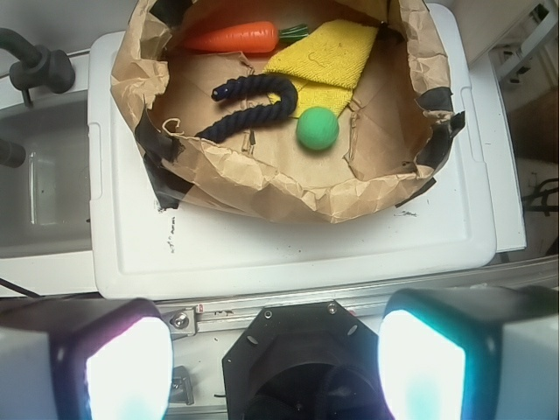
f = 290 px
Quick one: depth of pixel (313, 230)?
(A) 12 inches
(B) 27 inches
A

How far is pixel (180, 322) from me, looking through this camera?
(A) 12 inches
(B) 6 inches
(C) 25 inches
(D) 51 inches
A

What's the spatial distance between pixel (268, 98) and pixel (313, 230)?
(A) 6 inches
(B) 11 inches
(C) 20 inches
A

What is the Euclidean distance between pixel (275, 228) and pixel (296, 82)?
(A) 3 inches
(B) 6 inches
B

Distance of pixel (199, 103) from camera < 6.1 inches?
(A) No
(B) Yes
A

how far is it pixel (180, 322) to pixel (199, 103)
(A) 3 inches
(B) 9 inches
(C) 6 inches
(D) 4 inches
B

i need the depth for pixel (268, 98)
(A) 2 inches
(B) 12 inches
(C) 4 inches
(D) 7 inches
B

